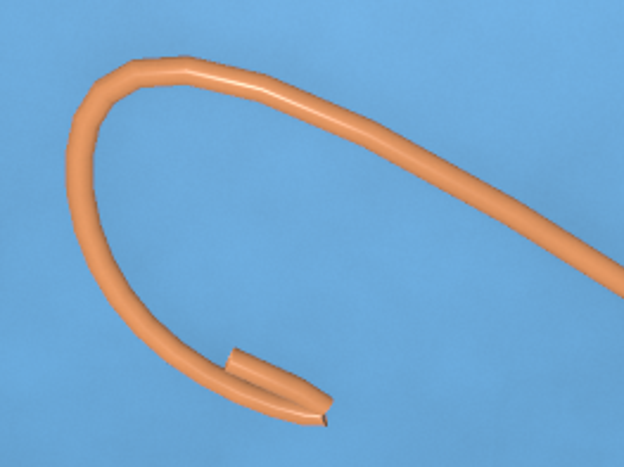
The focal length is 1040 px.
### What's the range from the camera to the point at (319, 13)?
222 millimetres

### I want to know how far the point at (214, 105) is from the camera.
231 millimetres

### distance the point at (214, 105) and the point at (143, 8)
26 millimetres

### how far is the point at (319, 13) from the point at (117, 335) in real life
92 millimetres

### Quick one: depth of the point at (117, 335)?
254 millimetres

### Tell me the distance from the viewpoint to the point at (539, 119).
228 millimetres

